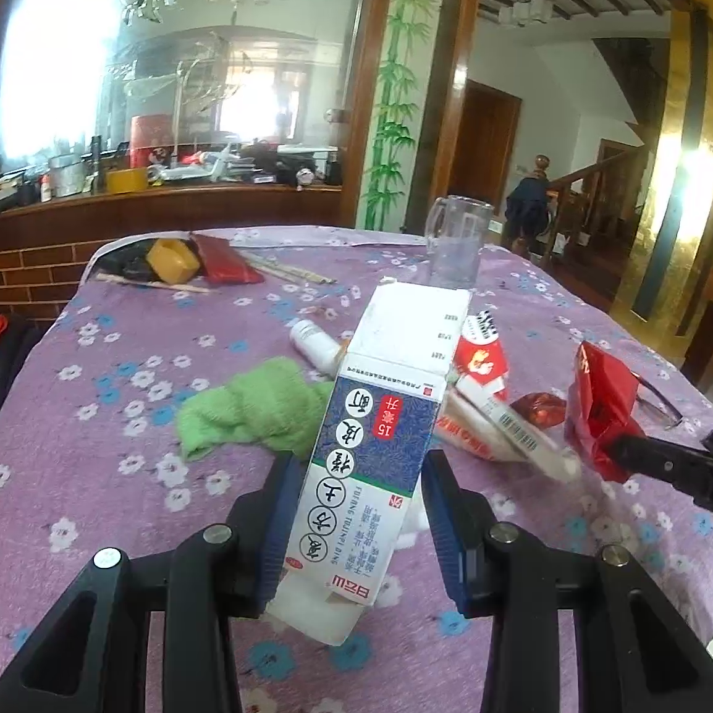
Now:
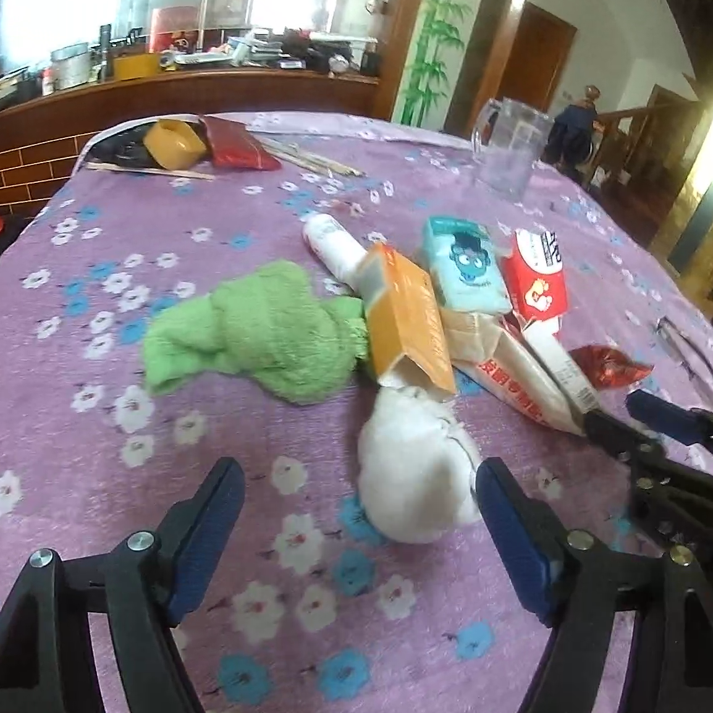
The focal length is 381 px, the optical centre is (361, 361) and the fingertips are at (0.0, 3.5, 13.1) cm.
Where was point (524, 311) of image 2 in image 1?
[469, 377]
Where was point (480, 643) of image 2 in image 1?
[459, 623]
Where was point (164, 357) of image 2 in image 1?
[195, 430]
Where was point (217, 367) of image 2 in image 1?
[236, 438]
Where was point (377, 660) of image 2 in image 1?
[376, 639]
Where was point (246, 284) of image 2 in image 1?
[253, 375]
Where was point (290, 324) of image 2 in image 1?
[289, 399]
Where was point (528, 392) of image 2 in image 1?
[477, 436]
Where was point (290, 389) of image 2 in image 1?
[292, 447]
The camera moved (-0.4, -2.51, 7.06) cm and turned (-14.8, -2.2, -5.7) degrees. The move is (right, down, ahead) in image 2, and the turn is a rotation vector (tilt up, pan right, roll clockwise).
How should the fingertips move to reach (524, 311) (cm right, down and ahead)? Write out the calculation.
In image 1: (469, 377)
Lens distortion: too large to triangulate
Depth by eye: about 25.4 cm
Right of the camera: about 11.8 cm
Down from the camera: about -3.6 cm
Offset = (right, down, depth) - fingertips = (11.8, -3.6, 25.4) - (0.0, 3.5, 13.1) = (11.8, -7.1, 12.3) cm
Between the fingers? no
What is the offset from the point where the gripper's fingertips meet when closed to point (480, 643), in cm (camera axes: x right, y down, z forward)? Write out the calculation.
In image 1: (459, 623)
Lens distortion: too large to triangulate
Depth by eye: about 13.3 cm
Right of the camera: about 5.5 cm
Down from the camera: about 13.0 cm
Offset = (right, down, depth) - fingertips = (5.5, 13.0, 13.3) - (0.0, 3.5, 13.1) = (5.5, 9.5, 0.2) cm
Between the fingers? no
